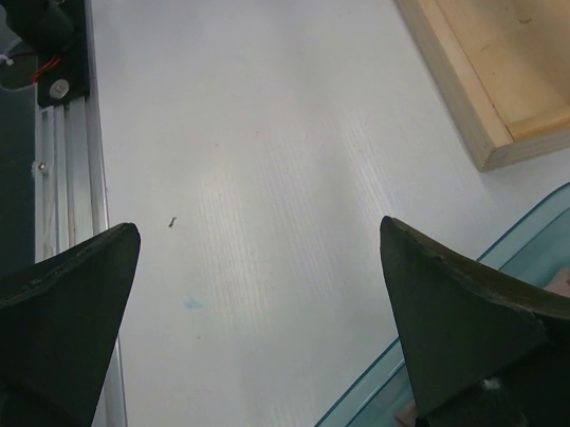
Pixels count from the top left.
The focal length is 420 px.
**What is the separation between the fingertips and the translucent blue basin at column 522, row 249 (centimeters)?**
23.0

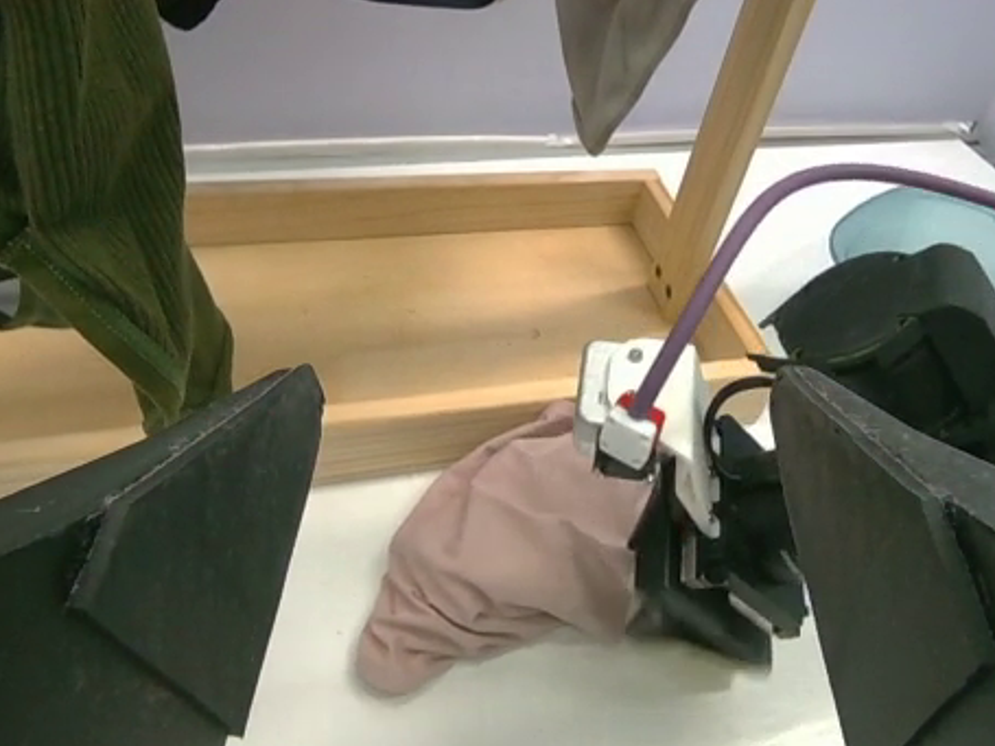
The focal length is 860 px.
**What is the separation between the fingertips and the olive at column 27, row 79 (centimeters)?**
10.0

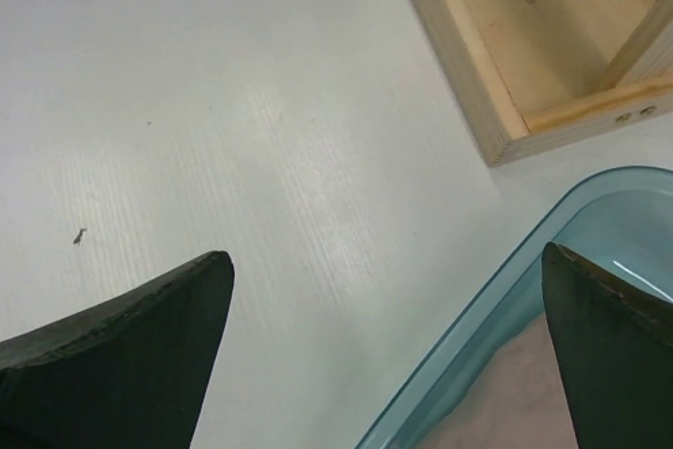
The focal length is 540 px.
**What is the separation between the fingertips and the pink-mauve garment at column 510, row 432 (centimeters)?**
21.0

